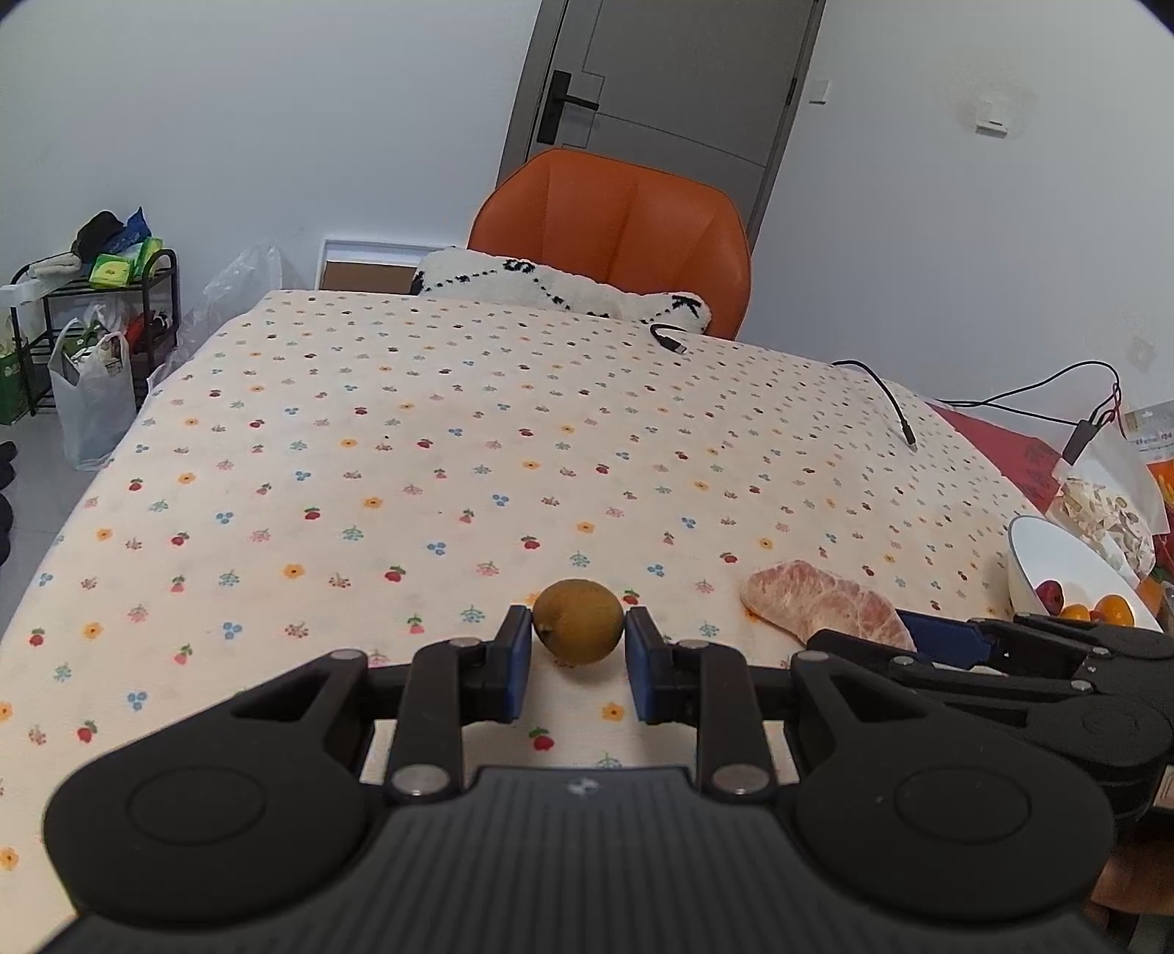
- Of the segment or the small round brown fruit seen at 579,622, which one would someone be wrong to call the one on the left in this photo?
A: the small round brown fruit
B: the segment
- B
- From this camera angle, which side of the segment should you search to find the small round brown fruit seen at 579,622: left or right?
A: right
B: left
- B
